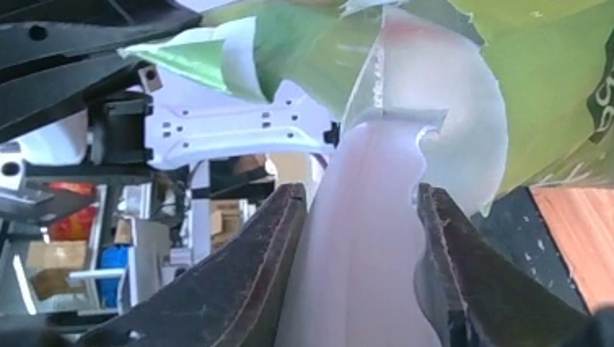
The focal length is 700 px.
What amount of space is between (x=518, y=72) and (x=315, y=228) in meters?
0.132

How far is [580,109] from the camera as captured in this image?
0.249 metres

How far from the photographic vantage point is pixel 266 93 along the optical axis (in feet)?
0.869

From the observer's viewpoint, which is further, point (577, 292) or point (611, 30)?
point (577, 292)

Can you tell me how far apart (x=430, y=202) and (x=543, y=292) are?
0.039 meters

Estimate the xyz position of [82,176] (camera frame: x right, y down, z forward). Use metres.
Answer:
(-0.226, 0.002, 0.730)

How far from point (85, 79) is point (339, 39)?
0.543 ft

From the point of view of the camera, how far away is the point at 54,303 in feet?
15.608

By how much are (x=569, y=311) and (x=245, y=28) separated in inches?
8.06

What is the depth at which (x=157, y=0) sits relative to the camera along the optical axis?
36.2 centimetres

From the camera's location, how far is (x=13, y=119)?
1.201 ft

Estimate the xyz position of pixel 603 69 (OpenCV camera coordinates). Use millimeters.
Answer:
(109, -38, 246)

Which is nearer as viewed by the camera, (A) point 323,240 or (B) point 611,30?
(A) point 323,240

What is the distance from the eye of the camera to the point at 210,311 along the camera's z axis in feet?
0.269

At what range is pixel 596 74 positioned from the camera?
0.804 ft

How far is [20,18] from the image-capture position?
356 millimetres

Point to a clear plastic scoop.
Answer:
(368, 246)
